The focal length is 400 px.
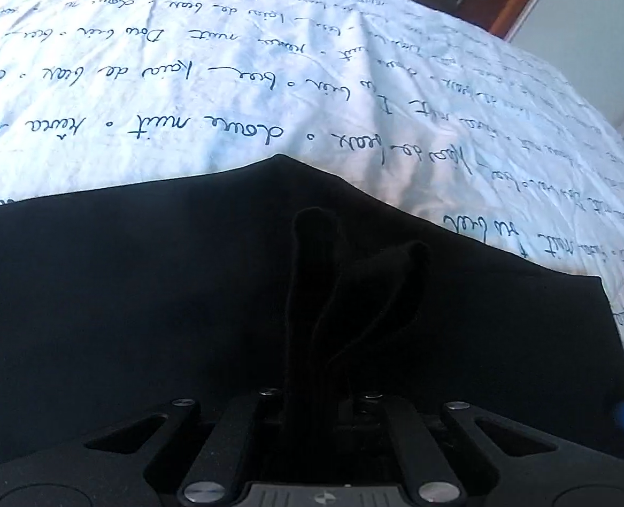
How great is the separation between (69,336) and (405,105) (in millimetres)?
292

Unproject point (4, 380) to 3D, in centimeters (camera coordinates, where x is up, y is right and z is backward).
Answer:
(-4.7, -12.3, -11.7)

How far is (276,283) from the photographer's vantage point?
17.6 cm

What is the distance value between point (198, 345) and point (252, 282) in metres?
0.037

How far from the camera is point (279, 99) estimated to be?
0.858 ft

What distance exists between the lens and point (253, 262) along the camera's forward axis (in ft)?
0.579

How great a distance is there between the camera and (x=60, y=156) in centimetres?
18.5

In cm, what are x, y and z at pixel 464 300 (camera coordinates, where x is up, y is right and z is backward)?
(-2.5, 8.2, -20.4)

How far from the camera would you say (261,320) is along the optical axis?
16.7cm

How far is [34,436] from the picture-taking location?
11.1 cm

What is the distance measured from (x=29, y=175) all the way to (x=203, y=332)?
5.20 inches

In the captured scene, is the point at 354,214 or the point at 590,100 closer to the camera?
the point at 354,214

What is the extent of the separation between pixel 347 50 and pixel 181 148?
0.701ft

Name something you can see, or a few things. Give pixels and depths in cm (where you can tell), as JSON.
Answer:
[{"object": "white bed sheet", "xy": [222, 85], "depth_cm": 25.4}, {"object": "pants", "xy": [371, 288]}]

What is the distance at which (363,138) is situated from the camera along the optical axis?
0.262m

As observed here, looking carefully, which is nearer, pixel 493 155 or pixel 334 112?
pixel 334 112

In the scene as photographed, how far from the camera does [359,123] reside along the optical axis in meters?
0.271

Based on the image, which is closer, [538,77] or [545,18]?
[538,77]
